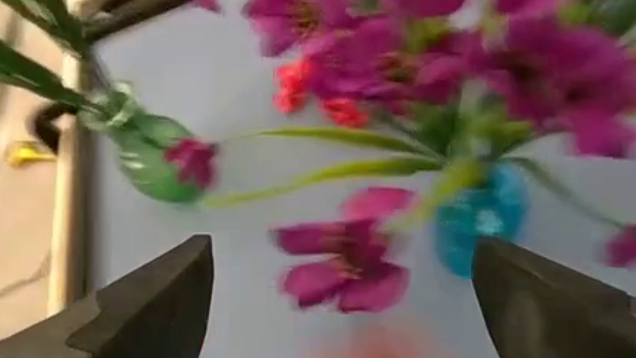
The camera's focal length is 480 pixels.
Turning the photo upside down by spinning it 180 degrees, on which side would the green vase at (144, 133) appear, left or right?
[A] left
[B] right
[B] right
Which gripper side, right or left, should face away from the blue vase at (484, 212) for a sideways push, as the camera sees it?
[A] left
[B] right
[A] left
Numbering them 1 and 2 from the left in this photo, which gets number 1, the green vase at (144, 133) or the blue vase at (484, 212)?
[A] the blue vase
[B] the green vase
[B] the green vase
